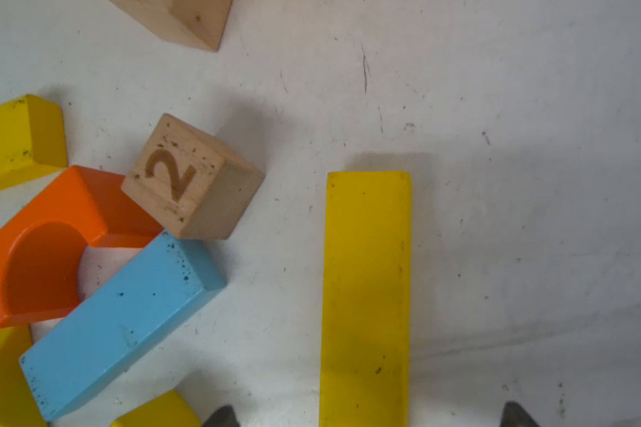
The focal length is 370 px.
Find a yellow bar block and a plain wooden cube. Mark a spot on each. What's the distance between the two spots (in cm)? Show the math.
Yellow bar block: pixel (364, 387), depth ≈ 12.3 cm
Plain wooden cube: pixel (192, 181), depth ≈ 12.4 cm
Offset across the image ≈ 8.6 cm
Depth offset = 12.4 − 12.3 = 0.1 cm
Straight-line distance = √(offset across the image² + depth offset²) = √(8.6² + 0.1²) = 8.6 cm
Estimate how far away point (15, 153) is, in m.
0.158
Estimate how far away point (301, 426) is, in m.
0.141
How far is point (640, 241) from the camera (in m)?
0.123
